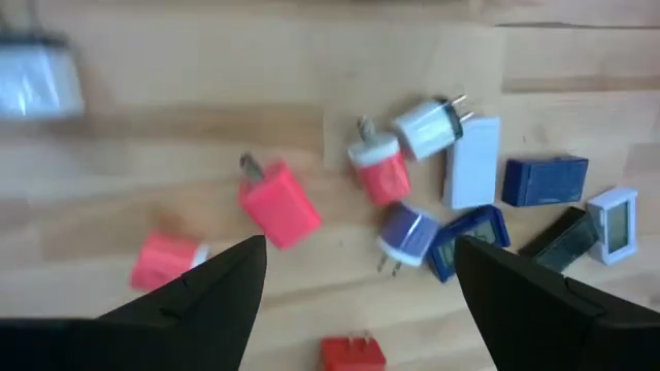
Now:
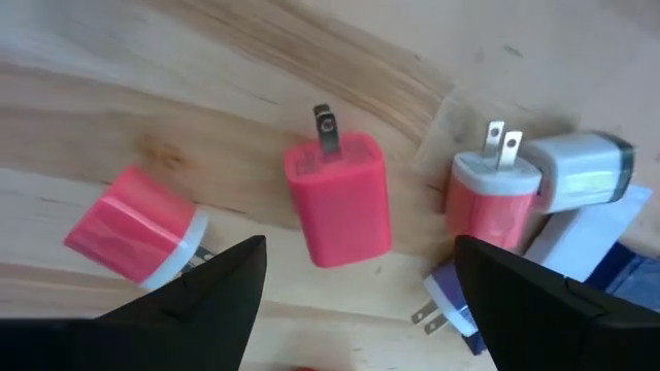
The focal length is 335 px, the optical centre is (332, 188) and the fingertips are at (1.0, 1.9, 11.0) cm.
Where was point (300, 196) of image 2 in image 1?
[248, 211]
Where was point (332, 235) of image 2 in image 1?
[278, 228]
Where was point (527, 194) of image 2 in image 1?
[393, 155]
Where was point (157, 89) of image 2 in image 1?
[149, 181]
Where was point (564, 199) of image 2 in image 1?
[425, 148]
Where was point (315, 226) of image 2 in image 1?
[265, 225]
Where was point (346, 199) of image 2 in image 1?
[275, 202]
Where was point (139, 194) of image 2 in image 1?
[161, 244]
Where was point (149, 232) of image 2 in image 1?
[173, 263]
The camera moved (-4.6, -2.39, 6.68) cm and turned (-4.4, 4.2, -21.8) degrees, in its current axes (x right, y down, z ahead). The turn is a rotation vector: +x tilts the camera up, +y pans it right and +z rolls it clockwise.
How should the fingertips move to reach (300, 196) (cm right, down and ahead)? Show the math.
Same point in image 1: (248, 211)
Lens distortion: small
Corrected for the turn = (248, 211) rotated by (4.4, -4.2, 21.8) degrees = (224, 148)
Disparity in x = 224 - 300 = -76 px
Pixels from centre = 224 - 332 = -108 px
Depth = (focal length · move right - pixels from centre · move ahead) / disparity = (335 · (-4.6) - (-108) · 6.68) / (-76) = (-1541 - (-721.44)) / (-76) = -819.56 / (-76) = 10.8 cm
Right of the camera = (x - centre x) · depth / focal length = (300 - 332) · 10.8 / 335 = -1.0 cm
Down from the camera = (y - centre y) · depth / focal length = (196 - 188) · 10.8 / 335 = 0.3 cm
Offset = (right, down, depth) - fingertips = (-1.0, 0.3, 10.8) - (1.0, 1.9, 11.0) = (-2.0, -1.6, -0.2) cm
Would closing now pinch that exact spot? maybe
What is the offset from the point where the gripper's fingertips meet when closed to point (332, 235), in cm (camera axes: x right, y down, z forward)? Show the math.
Same point in image 1: (278, 228)
Lens distortion: small
Corrected for the turn = (278, 228) rotated by (4.4, -4.2, 21.8) degrees = (247, 175)
Disparity in x = 247 - 332 = -85 px
Pixels from centre = 247 - 332 = -85 px
Depth = (focal length · move right - pixels from centre · move ahead) / disparity = (335 · (-4.6) - (-85) · 6.68) / (-85) = (-1541 - (-567.8)) / (-85) = -973.2 / (-85) = 11.4 cm
Right of the camera = (x - centre x) · depth / focal length = (332 - 332) · 11.4 / 335 = 0.0 cm
Down from the camera = (y - centre y) · depth / focal length = (235 - 188) · 11.4 / 335 = 1.6 cm
Offset = (right, down, depth) - fingertips = (0.0, 1.6, 11.4) - (1.0, 1.9, 11.0) = (-1.0, -0.3, 0.4) cm
Would closing now pinch that exact spot? maybe
